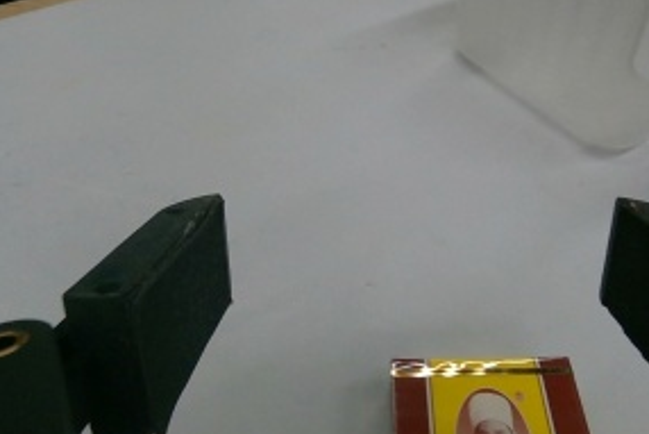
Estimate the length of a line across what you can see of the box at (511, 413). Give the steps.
Actual span ≈ 5.7 cm
Endpoints: (394, 415), (582, 412)
Span in the image = √((582 - 394)² + (415 - 412)²) = 188 px
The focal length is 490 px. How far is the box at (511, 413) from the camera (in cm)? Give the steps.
Distance = focal length × actual span / span in the image = 490 × 5.7 / 188 = 14.9 cm
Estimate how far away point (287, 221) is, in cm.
23.0
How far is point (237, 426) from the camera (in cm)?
17.1
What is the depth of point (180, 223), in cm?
8.3
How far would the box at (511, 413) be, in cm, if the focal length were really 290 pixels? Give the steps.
Distance = focal length × actual span / span in the image = 290 × 5.7 / 188 = 8.8 cm
